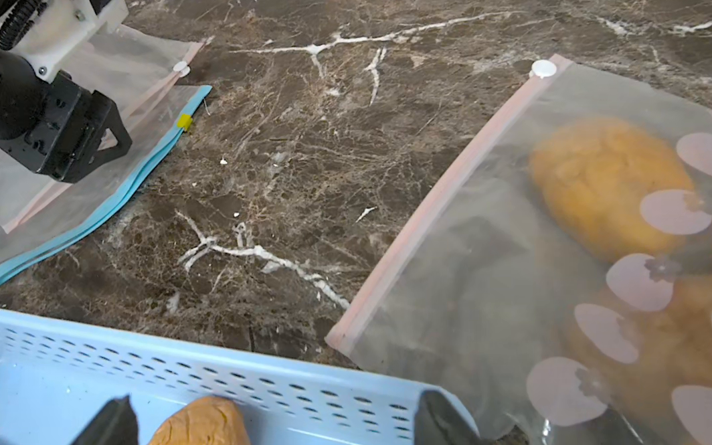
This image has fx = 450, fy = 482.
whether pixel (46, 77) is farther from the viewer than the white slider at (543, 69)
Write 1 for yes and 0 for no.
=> 0
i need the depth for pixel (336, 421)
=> Around 24.0 centimeters.
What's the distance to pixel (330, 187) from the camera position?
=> Around 35.1 centimeters.
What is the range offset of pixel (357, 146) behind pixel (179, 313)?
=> Around 5.6 centimeters.
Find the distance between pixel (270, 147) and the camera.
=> Around 38.0 centimeters.
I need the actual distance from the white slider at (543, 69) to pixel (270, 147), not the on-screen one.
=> Around 21.4 centimeters.
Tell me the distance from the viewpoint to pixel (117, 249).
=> Around 34.5 centimeters.
